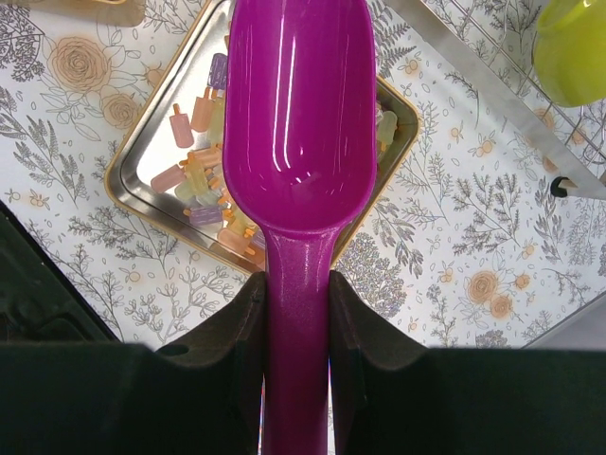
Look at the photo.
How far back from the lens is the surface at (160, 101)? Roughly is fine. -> 29 centimeters
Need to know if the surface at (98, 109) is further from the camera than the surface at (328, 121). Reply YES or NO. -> YES
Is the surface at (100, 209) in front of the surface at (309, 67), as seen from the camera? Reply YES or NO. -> NO
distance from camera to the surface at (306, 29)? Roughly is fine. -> 14 centimeters
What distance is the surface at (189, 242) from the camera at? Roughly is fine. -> 28 centimeters
